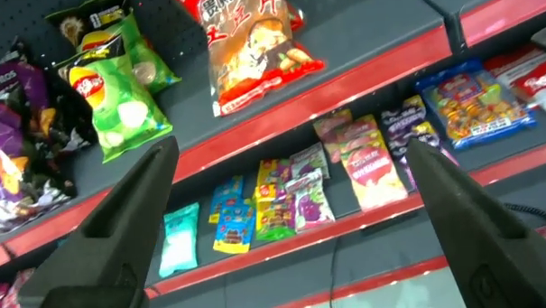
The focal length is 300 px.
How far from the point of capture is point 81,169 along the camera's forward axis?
0.594 meters

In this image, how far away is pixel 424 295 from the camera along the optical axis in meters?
0.960

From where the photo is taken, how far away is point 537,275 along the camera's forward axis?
0.068 m

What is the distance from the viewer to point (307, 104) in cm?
42.1

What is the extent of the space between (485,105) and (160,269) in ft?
3.268

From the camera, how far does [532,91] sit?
2.177 feet

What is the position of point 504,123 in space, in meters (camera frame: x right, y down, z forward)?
(0.506, -0.067, 0.650)

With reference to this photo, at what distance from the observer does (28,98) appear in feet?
1.880

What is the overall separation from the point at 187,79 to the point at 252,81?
0.746 ft

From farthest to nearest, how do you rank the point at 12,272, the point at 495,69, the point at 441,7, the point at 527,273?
the point at 12,272, the point at 495,69, the point at 441,7, the point at 527,273

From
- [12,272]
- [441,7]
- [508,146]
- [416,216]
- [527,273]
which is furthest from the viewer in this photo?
[12,272]

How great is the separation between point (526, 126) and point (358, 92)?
1.611 ft

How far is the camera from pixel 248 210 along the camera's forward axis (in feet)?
2.815

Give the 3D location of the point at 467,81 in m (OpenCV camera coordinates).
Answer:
(0.482, -0.178, 0.739)

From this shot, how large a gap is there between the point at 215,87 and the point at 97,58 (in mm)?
208

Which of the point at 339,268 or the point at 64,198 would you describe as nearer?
the point at 64,198

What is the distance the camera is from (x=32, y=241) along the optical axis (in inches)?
23.46

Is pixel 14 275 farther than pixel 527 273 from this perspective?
Yes

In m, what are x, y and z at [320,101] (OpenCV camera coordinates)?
(0.067, -0.072, 0.418)

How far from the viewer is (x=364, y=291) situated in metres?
1.001

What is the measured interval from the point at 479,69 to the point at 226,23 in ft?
2.157

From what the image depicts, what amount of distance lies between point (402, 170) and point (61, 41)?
2.590 feet

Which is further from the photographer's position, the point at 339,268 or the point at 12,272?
the point at 12,272
